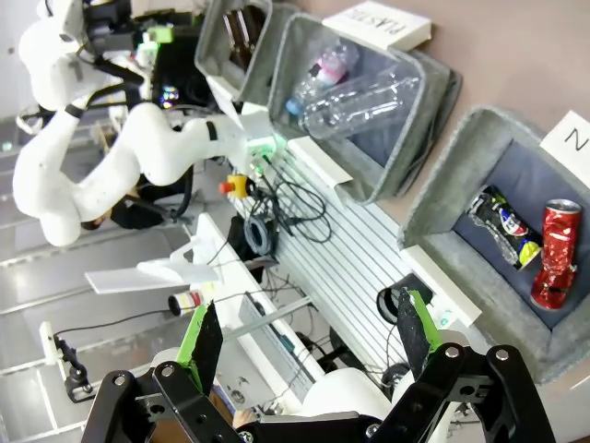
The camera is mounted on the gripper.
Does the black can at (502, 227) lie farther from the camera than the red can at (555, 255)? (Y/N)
Y.
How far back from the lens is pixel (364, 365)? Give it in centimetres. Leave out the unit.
88.6
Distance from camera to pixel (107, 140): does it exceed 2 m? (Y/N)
Y.
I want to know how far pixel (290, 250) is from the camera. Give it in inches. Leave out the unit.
40.2
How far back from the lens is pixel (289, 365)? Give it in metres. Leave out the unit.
0.964
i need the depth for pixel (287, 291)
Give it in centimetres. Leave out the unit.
108.7
